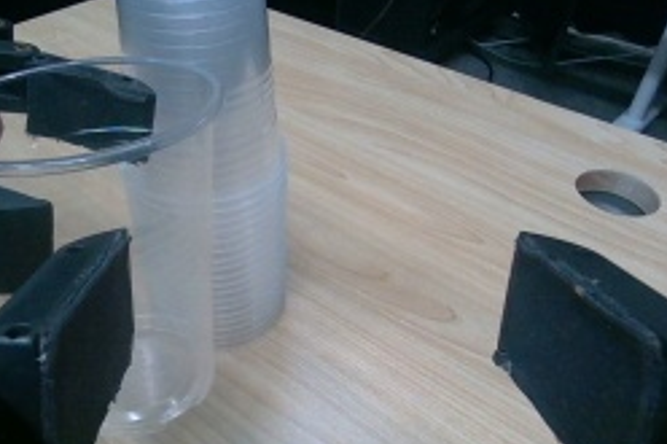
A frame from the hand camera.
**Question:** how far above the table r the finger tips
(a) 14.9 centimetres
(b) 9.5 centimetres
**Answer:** a

